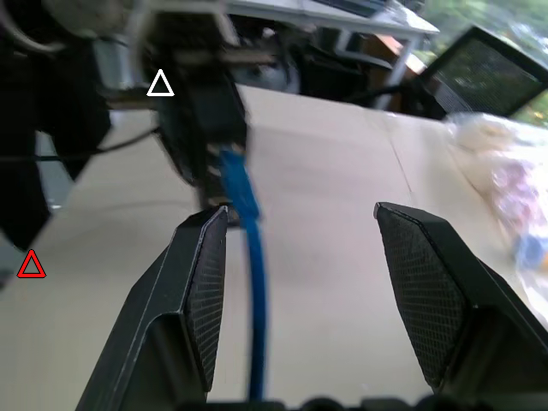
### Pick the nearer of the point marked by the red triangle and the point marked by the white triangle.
The point marked by the white triangle

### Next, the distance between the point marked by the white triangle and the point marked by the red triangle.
8.7 inches

